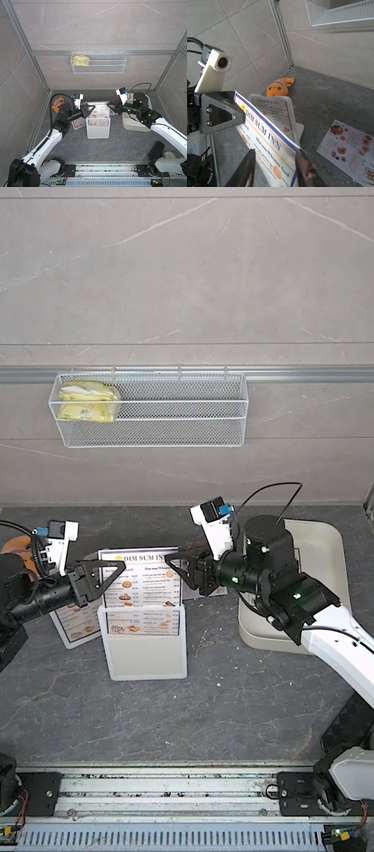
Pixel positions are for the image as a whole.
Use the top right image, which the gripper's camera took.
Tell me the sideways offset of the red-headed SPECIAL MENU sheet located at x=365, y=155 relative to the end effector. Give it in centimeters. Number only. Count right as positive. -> 26.5
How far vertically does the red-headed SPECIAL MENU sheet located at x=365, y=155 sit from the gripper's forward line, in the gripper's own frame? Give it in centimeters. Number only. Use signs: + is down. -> 20.6
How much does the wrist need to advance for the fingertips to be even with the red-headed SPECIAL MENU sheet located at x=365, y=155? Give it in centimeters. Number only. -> 14.3
